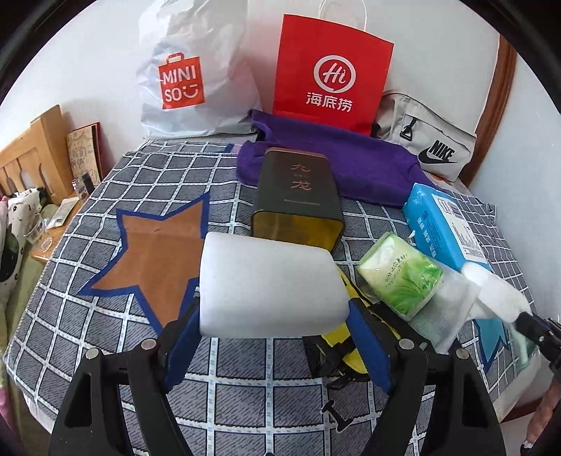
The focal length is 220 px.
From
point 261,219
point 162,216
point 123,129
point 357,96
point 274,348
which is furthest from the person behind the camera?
point 123,129

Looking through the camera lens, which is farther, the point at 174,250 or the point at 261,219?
the point at 174,250

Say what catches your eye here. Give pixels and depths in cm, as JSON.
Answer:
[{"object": "brown star", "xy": [158, 259], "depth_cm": 19.2}, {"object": "white foam block", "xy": [270, 284], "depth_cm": 10.0}, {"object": "checked cloth", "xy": [245, 379], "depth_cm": 13.8}, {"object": "dark tin", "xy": [298, 196], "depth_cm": 18.3}, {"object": "green tissue pack", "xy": [400, 277], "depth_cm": 14.7}, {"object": "red paper bag", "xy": [333, 73], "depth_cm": 31.5}]

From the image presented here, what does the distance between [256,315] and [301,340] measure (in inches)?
3.52

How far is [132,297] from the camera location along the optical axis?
0.529ft

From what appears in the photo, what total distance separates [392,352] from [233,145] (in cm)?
38.5

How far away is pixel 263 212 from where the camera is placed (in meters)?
0.170

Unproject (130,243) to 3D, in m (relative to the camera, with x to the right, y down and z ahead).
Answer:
(-0.161, -0.001, 0.198)

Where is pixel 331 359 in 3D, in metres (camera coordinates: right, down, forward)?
(0.036, 0.077, 0.126)

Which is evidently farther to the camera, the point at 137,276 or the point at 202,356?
the point at 137,276

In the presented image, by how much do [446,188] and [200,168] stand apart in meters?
0.559

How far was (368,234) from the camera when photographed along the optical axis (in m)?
0.257

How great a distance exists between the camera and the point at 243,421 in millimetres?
116

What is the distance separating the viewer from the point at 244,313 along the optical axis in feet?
0.293

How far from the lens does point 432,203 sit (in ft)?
0.752

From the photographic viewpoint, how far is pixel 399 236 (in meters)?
0.262

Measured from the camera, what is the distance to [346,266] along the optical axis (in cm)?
21.8

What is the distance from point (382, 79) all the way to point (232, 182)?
381 millimetres
